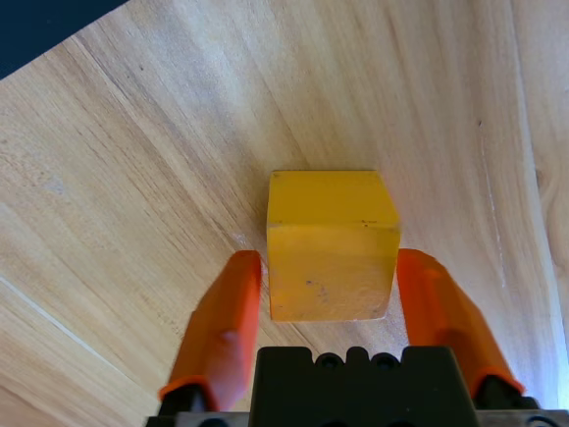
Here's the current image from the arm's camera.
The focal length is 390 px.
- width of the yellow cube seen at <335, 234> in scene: 40 mm
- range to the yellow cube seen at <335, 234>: 114 mm
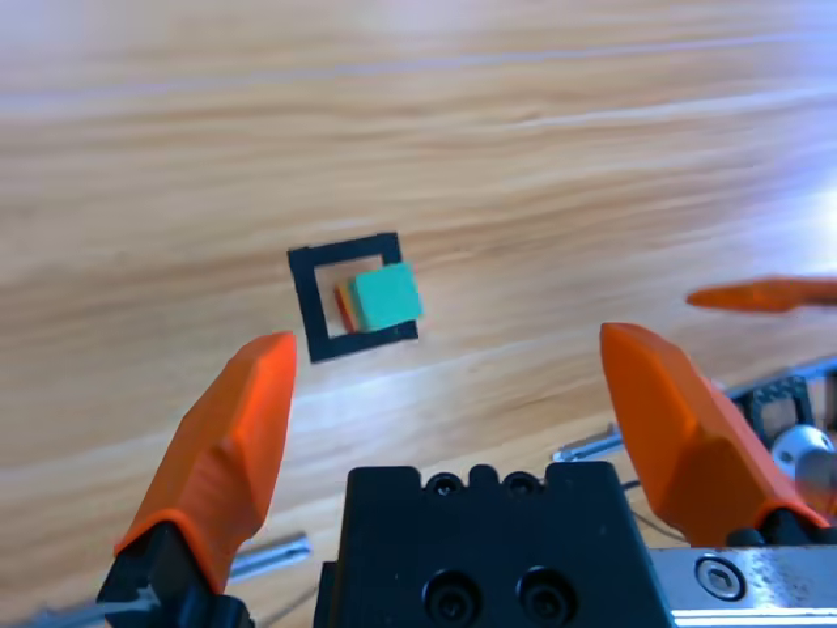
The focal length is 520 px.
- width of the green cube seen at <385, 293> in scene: 49 mm
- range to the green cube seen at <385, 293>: 397 mm
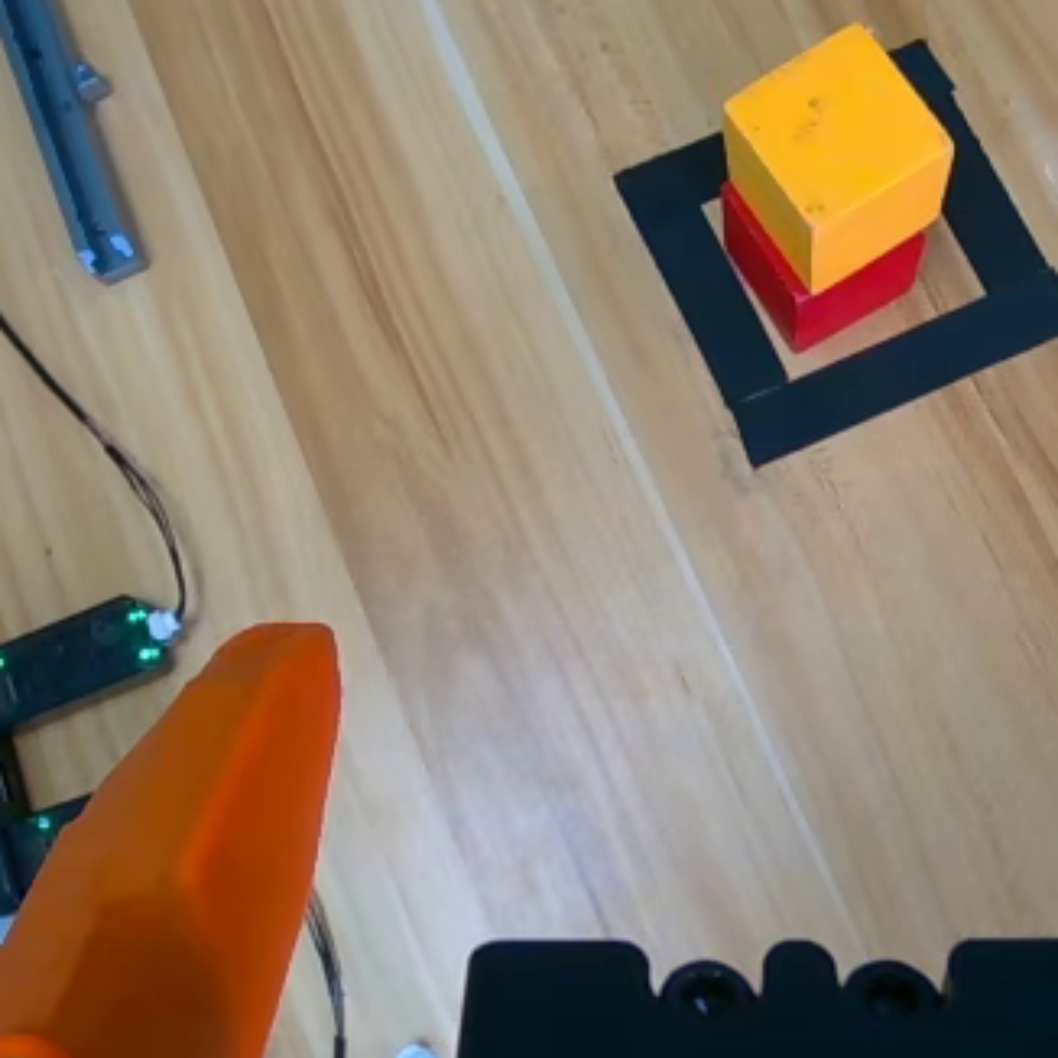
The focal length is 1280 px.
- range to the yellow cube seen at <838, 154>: 298 mm
